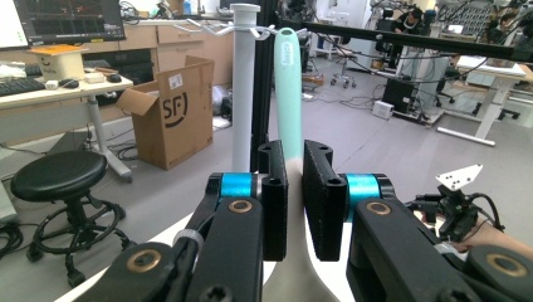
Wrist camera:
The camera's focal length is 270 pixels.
Distance from camera: which is greater, the black stool at pixel (59, 176) or the cardboard box at pixel (171, 116)?
cardboard box

Teleop here, how wide is the mint-green handle at pixel (287, 63) so I can set the jaws? (Unit: metres) Round it. Leave out the unit.
0.01

Depth estimate for the mint-green handle at pixel (287, 63), please. (Unit: metres) Round it. Leave out the unit.
0.13

